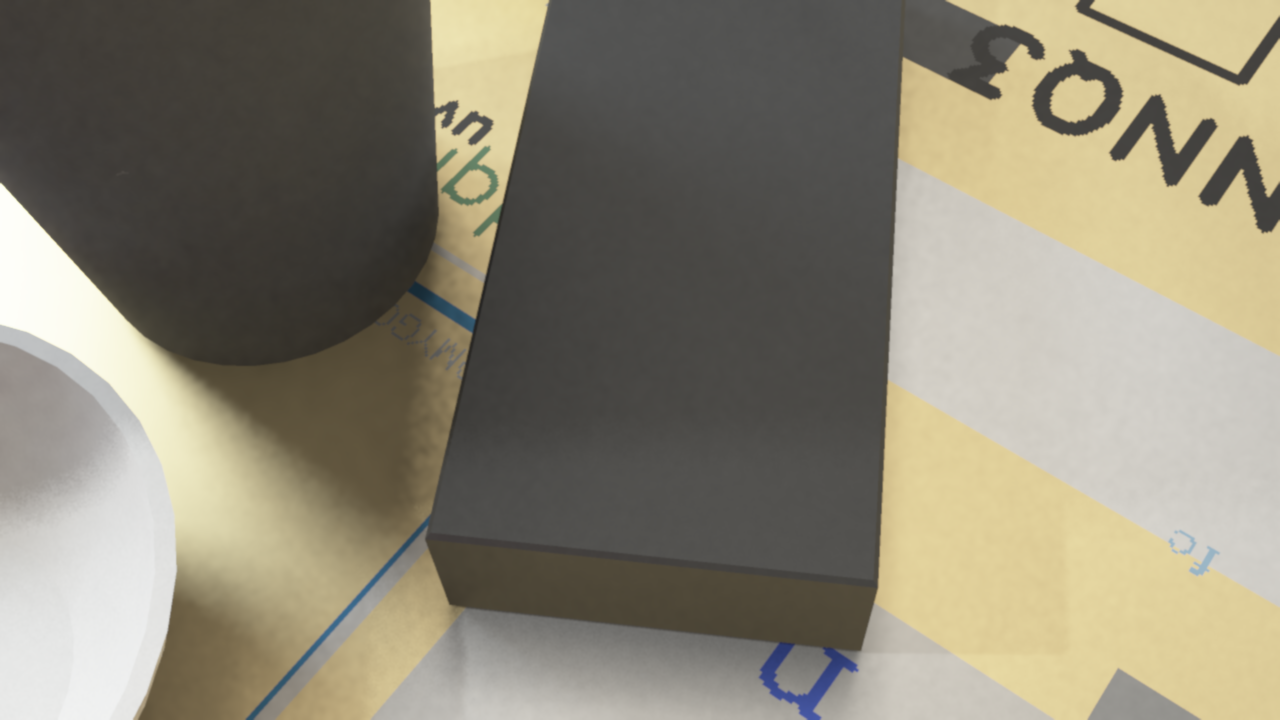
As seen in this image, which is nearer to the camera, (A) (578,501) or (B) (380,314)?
(A) (578,501)

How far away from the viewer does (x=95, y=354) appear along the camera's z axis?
10.17 inches

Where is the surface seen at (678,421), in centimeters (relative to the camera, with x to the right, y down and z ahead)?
(0.6, 0.9, 21.7)

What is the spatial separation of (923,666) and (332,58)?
12.6cm

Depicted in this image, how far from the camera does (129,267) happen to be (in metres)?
0.225

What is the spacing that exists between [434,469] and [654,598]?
0.162 ft

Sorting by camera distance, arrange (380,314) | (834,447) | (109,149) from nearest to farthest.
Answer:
(109,149) < (834,447) < (380,314)

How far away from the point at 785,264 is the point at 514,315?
0.146 ft

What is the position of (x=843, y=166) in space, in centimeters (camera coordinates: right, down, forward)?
(3.4, -3.3, 24.2)

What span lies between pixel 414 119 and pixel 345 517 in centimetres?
6.7

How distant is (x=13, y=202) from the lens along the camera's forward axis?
278mm

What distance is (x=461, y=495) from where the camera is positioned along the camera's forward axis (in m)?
0.211

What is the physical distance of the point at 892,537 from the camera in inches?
9.22

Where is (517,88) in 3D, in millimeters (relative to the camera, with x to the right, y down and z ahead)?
(-25, -55, 289)

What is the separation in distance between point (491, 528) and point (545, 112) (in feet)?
0.263

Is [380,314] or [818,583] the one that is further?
[380,314]

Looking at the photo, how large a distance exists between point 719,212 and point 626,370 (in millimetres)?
34

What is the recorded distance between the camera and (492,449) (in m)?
0.215

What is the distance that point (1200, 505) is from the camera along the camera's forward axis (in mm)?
236

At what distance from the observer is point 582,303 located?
229 mm

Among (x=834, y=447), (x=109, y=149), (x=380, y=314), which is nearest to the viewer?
(x=109, y=149)

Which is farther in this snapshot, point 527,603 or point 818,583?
point 527,603

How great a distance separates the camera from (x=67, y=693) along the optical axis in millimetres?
220
